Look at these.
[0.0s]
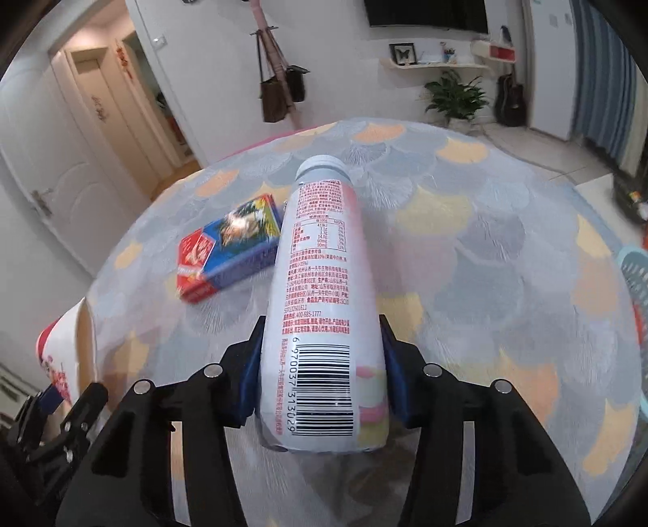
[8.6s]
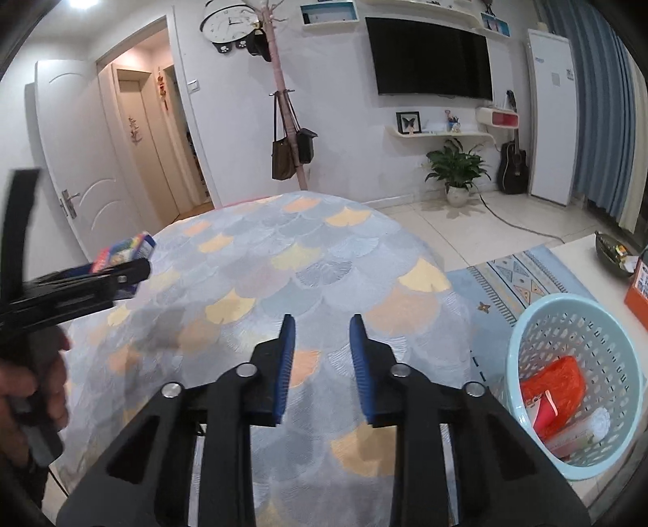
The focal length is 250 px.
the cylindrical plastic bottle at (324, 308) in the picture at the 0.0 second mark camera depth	8.8 cm.
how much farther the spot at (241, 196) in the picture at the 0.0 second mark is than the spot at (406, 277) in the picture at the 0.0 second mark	9.0 cm.
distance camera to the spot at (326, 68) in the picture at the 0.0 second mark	117.3 cm.
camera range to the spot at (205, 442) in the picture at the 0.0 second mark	4.4 cm.
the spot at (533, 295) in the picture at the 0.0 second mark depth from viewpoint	10.5 cm.
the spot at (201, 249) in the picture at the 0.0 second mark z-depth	16.5 cm.
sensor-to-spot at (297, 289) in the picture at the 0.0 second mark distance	9.4 cm.
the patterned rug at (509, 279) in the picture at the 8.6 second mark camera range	58.3 cm.
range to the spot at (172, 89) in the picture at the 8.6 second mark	205.7 cm.
